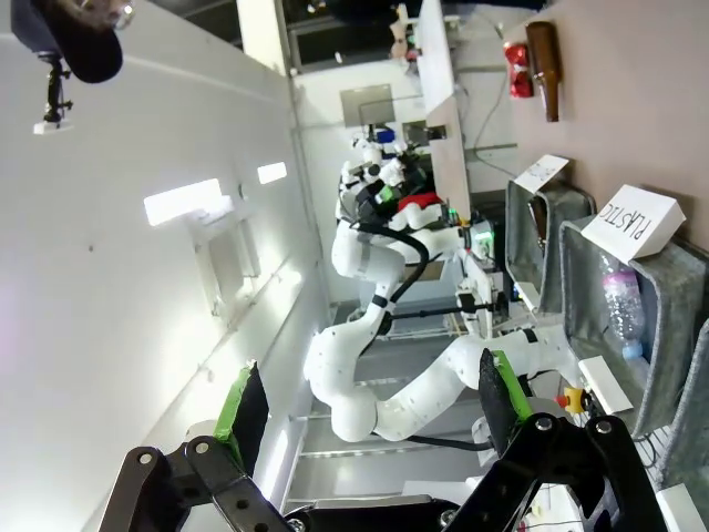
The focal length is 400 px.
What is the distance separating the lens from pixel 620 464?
0.238 feet

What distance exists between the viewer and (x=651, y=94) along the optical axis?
330 millimetres

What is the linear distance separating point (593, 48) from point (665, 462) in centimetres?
52.3

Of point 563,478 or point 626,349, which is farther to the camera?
point 626,349

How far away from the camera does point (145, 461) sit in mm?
84

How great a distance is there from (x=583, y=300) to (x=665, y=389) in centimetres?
26.1

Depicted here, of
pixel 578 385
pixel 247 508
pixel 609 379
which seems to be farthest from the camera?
pixel 578 385

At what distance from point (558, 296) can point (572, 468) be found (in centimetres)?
60.8

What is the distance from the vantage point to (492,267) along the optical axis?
1.673 m

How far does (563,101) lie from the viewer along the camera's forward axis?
1.964ft

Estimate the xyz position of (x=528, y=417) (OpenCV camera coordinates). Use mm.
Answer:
(49, 38, 98)

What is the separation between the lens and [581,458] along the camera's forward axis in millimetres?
84

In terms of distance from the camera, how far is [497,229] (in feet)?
5.348

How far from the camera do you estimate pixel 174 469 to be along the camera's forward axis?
3.56 inches

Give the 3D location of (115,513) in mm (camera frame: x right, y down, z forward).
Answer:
(-51, 52, 68)

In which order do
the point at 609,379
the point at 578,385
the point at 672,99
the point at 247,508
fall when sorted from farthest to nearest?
1. the point at 578,385
2. the point at 609,379
3. the point at 672,99
4. the point at 247,508

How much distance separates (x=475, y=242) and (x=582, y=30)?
51.66 inches

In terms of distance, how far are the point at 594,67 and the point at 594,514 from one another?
591 mm

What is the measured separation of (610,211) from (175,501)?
509 mm

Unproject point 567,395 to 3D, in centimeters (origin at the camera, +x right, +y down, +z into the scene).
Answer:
(54.7, 29.2, 87.6)

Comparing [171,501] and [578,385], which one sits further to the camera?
[578,385]

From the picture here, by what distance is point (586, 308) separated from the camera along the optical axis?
0.561 metres

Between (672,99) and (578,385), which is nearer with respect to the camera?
(672,99)
